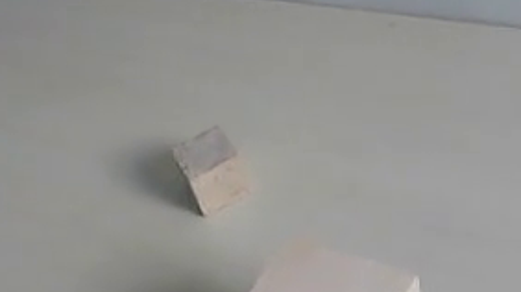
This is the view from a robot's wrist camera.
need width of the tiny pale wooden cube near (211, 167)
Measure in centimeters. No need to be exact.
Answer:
My estimate is 4 centimetres.
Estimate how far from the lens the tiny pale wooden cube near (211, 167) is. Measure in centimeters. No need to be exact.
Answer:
About 63 centimetres from the camera.
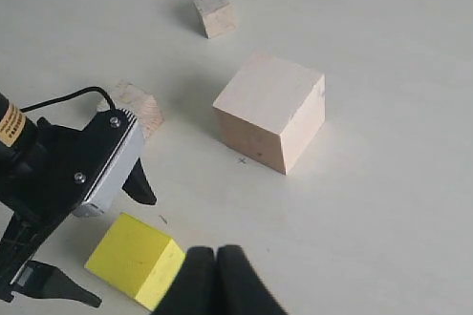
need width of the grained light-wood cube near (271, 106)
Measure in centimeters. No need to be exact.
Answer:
My estimate is 11 centimetres.
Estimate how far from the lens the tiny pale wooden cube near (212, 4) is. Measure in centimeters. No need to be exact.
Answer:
About 60 centimetres from the camera.
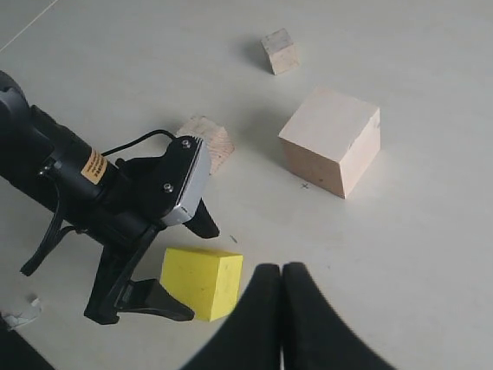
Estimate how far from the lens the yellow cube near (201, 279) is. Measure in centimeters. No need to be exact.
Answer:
About 42 centimetres from the camera.
